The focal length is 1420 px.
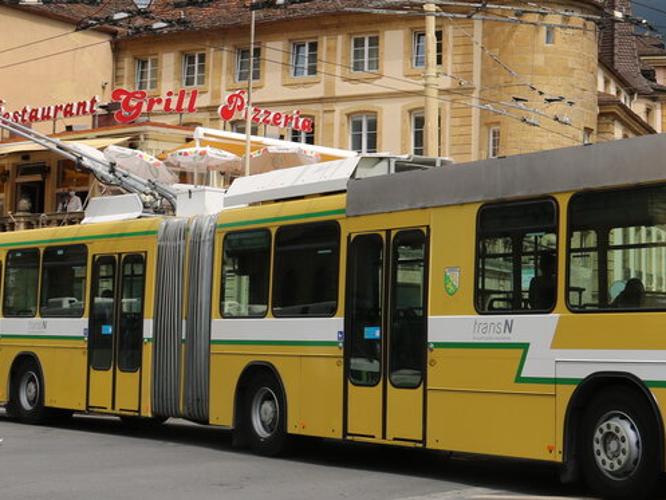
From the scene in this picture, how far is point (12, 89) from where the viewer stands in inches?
1989

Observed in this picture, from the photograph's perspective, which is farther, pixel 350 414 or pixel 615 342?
pixel 350 414

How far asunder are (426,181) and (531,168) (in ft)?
5.23

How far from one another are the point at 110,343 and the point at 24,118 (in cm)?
2765

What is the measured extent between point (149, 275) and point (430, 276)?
5.73 m

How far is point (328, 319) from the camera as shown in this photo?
599 inches

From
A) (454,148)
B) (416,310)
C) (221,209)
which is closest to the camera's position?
(416,310)

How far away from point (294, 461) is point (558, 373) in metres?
4.22

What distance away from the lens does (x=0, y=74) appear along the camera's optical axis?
49913mm

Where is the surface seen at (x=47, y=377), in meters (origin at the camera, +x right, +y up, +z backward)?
(-4.13, -1.84, -20.86)

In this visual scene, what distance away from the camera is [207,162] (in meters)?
30.4

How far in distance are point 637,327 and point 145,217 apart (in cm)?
906

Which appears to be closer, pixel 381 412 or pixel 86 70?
pixel 381 412

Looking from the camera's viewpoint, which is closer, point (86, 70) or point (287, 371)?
point (287, 371)

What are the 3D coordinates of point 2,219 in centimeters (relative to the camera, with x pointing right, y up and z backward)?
(-888, 83, -3858)

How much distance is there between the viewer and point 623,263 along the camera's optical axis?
1181cm

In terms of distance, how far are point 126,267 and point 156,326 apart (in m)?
1.14

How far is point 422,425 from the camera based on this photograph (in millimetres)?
13903

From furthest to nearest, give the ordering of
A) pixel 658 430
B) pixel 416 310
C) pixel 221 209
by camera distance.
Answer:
1. pixel 221 209
2. pixel 416 310
3. pixel 658 430

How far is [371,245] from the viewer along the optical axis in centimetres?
1470

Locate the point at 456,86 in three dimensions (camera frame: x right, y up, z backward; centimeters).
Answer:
(420, 557, -4832)

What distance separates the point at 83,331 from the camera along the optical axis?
65.3 ft

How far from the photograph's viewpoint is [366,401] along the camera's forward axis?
1464 cm
